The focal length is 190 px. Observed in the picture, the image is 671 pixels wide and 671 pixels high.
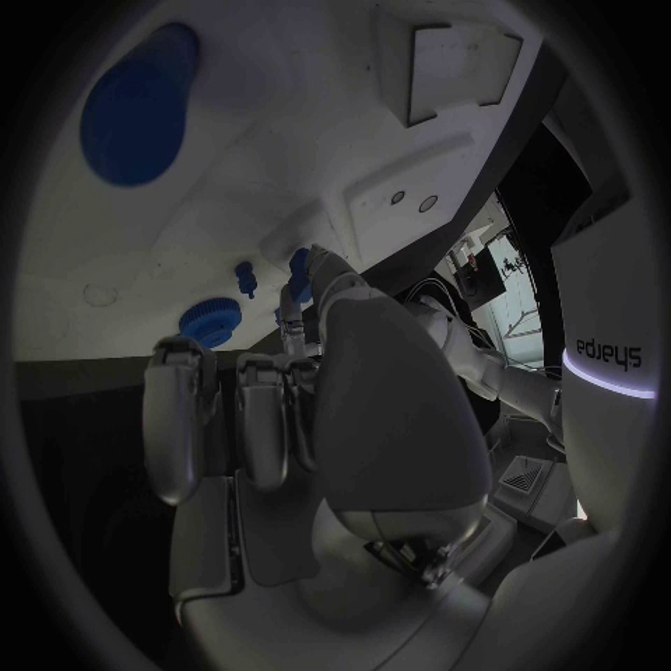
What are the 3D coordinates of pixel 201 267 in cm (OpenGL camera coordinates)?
(-8.7, 3.6, -10.5)

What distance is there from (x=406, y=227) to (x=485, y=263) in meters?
1.617

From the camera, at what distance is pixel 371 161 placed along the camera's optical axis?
0.098 metres

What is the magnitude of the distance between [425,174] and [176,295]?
20.3cm

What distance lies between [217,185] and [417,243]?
0.293m

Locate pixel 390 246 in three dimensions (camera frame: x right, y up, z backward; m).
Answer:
(0.077, 0.091, -0.225)

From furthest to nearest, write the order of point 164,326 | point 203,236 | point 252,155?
point 164,326 → point 203,236 → point 252,155

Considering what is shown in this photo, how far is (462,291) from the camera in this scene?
1453 mm

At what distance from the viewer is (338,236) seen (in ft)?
0.523

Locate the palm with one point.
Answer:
(366, 420)

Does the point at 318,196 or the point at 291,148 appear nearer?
the point at 291,148

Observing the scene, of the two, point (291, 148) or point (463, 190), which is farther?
point (463, 190)

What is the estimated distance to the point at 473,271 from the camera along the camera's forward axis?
4.394 ft

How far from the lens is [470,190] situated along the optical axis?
0.603 feet

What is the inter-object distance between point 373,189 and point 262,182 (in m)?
0.075

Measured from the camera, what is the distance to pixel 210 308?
0.138 metres

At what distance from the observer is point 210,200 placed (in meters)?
0.072

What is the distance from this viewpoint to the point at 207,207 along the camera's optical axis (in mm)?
73
